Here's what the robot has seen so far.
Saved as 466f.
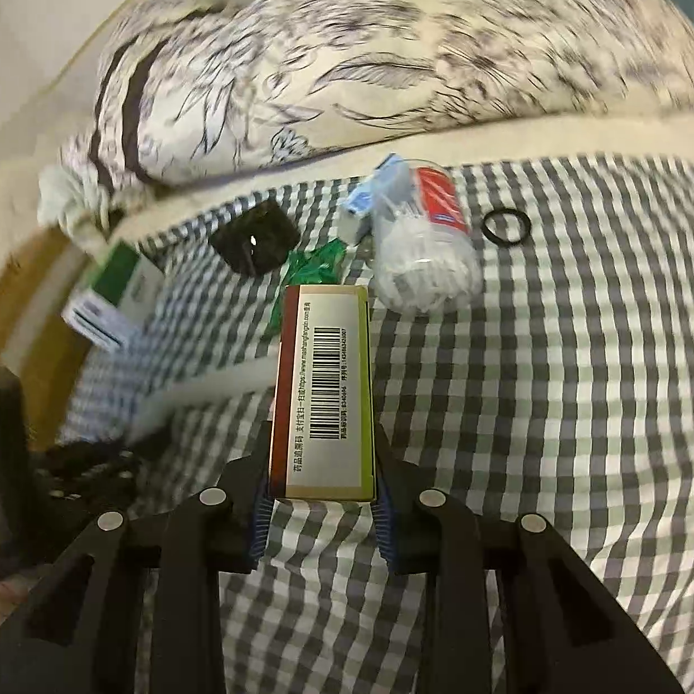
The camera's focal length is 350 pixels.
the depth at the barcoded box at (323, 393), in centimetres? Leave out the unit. 9.5
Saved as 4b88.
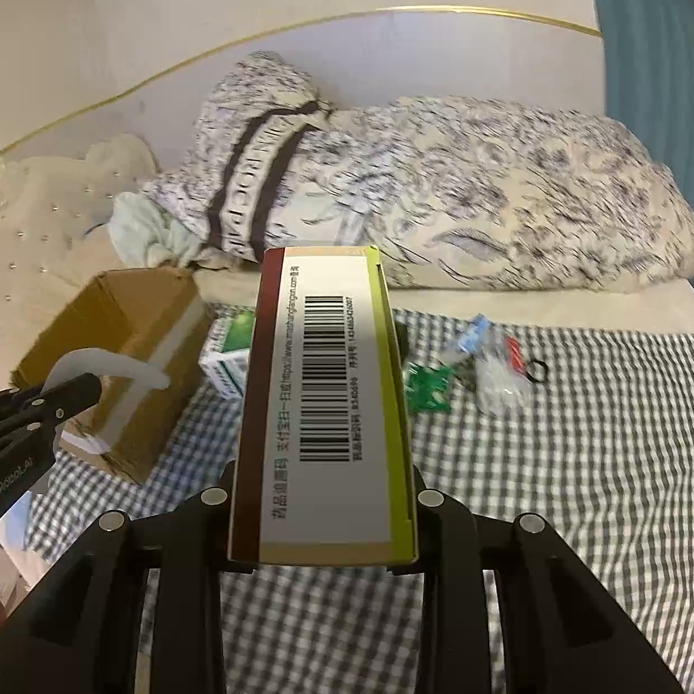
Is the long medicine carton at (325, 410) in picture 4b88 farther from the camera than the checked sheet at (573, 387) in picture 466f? no
